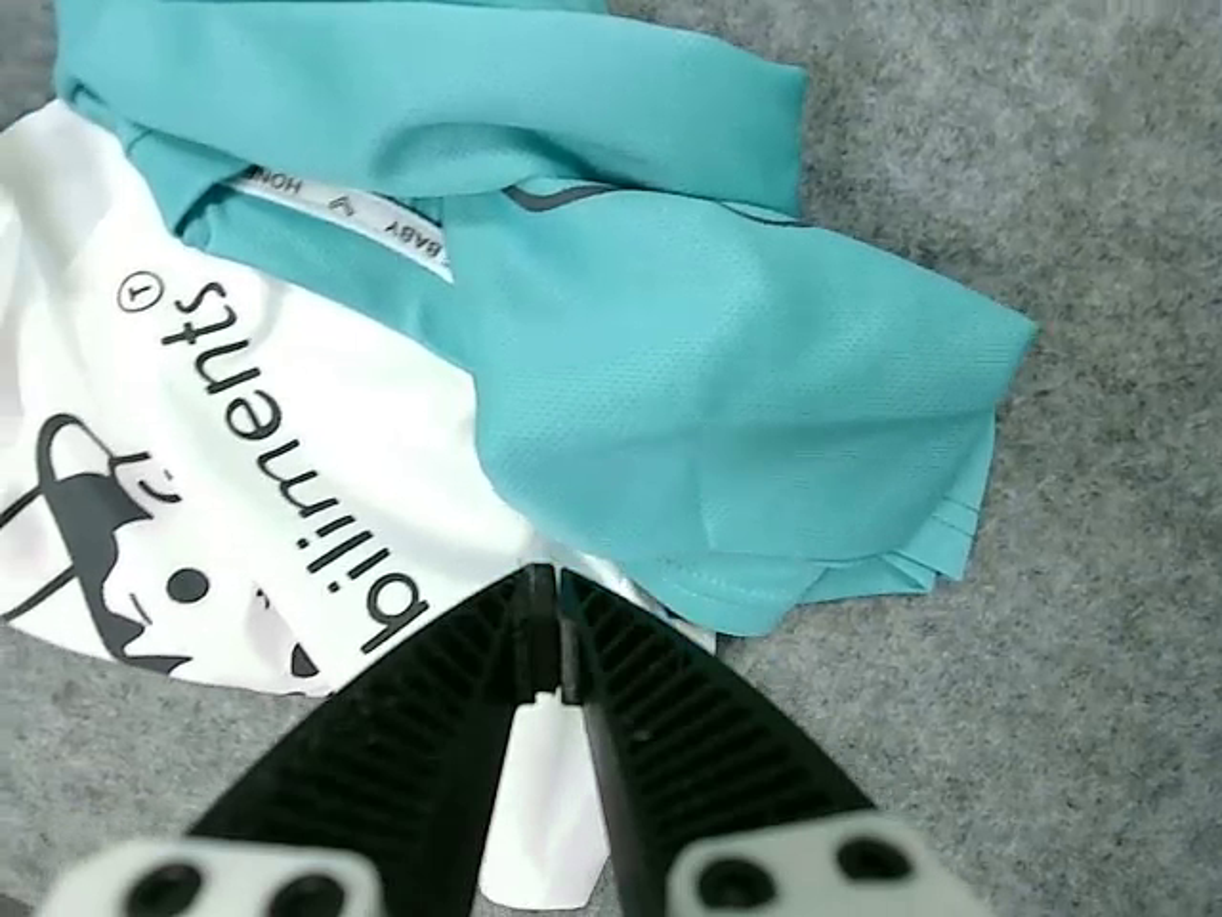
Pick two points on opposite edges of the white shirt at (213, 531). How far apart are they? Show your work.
Real span ≈ 10.2 cm
Endpoints: (127, 660), (358, 316)
Apparent span = √((358 - 127)² + (660 - 316)²) = 414 px
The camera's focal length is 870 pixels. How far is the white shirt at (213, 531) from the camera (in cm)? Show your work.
Depth = focal length × real span / apparent span = 870 × 10.2 / 414 = 21.4 cm
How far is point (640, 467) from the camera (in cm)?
18.4
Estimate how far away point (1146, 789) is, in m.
0.255
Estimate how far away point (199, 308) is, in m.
0.205
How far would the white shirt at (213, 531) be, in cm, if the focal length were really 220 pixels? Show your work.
Depth = focal length × real span / apparent span = 220 × 10.2 / 414 = 5.4 cm
